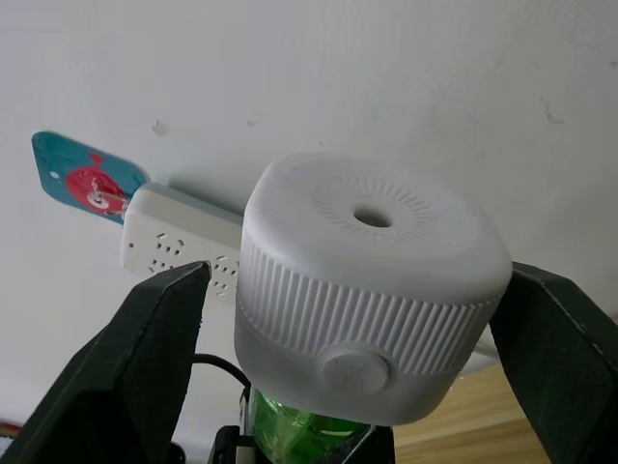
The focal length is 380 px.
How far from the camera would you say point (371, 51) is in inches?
6.68

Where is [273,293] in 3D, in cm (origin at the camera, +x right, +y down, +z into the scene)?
(-0.7, 1.2, 7.2)

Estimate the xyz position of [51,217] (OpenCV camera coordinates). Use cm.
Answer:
(-21.2, -1.3, 30.1)

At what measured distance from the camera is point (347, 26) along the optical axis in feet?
0.536

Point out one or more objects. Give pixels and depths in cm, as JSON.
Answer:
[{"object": "heater", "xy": [372, 280], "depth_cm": 6.6}]

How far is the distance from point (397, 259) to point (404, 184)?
0.115 ft

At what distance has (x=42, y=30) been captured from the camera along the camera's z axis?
18.3 centimetres

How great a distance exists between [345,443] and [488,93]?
0.527ft

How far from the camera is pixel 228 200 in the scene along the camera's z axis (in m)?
0.259

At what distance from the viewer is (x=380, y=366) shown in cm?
7.2

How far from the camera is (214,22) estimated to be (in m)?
0.170

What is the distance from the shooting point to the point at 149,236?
249mm

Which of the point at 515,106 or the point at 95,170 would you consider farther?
the point at 95,170

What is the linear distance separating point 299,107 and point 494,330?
148 millimetres

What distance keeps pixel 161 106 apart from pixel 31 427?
0.190m

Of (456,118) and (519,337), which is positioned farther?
(456,118)

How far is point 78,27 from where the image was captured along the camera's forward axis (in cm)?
18.0

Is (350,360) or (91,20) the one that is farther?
(91,20)
